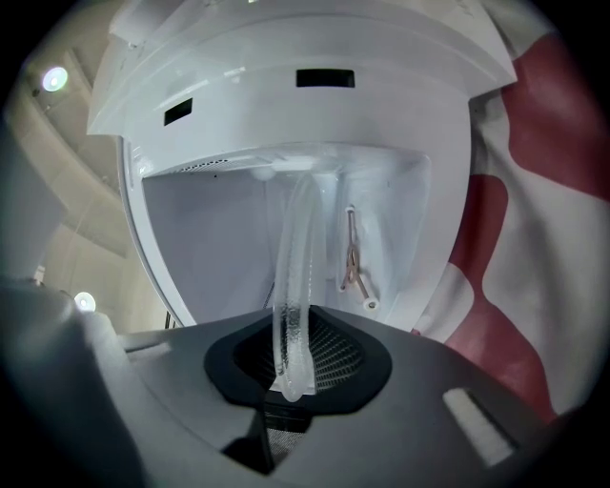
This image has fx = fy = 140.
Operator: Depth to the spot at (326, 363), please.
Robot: 78 mm
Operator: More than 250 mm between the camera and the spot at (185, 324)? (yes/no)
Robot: no
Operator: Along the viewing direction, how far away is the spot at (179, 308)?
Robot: 107 mm
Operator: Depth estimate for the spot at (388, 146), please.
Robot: 51 mm
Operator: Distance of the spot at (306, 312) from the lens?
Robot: 96 mm
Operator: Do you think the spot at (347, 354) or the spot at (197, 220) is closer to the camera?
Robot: the spot at (347, 354)
